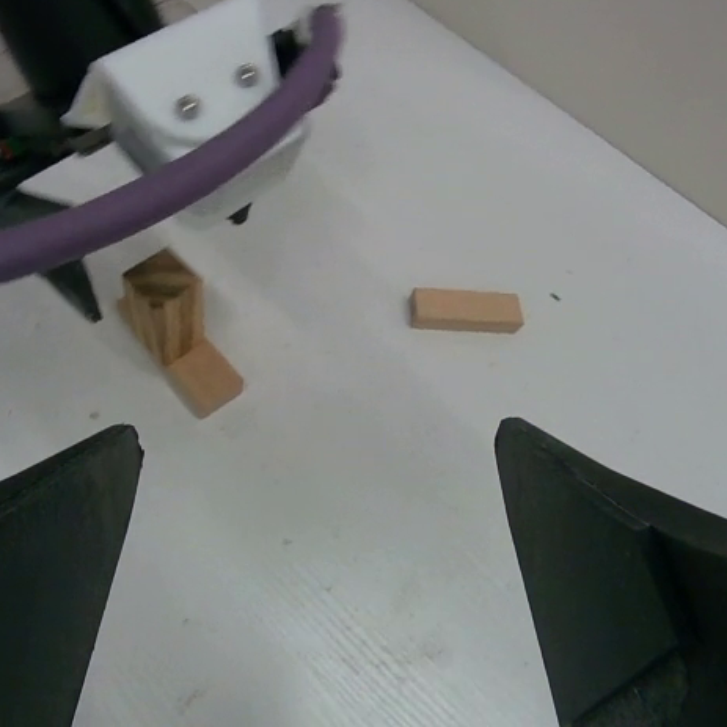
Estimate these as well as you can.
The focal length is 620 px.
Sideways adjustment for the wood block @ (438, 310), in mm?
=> Best guess: 72 mm to the right.
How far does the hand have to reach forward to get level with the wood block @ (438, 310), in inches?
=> The wood block @ (438, 310) is 8.1 in ahead.
